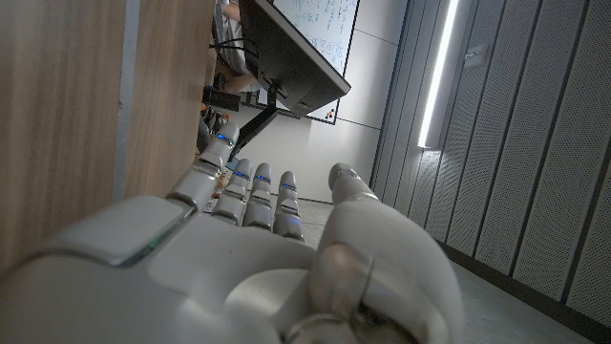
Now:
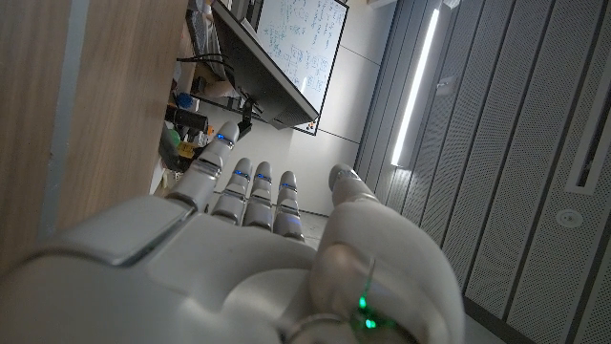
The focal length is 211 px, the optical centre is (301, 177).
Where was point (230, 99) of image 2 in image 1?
[249, 95]
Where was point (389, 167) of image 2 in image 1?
[415, 150]
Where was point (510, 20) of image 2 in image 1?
out of view
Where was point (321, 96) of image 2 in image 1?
hidden
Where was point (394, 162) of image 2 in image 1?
[421, 144]
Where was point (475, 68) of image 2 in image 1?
[510, 31]
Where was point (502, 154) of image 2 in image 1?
[549, 121]
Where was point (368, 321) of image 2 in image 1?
moved
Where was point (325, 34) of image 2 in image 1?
[338, 19]
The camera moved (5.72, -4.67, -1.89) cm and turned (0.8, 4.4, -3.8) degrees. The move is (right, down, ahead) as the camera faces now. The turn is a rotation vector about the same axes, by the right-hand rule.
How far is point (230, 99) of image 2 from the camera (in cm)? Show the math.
Same point in image 1: (249, 95)
Lens distortion: small, but non-square pixels can throw off triangulation
Depth ~ 183.5 cm
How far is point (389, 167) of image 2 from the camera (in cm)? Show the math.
Same point in image 1: (415, 150)
Lens distortion: small
With the camera's turn undone = (415, 150) rotated by (-0.8, -4.4, 3.8) degrees = (396, 161)
Shift in x = 396 - 389 = 7 px, too small to triangulate
Depth ~ 198.1 cm
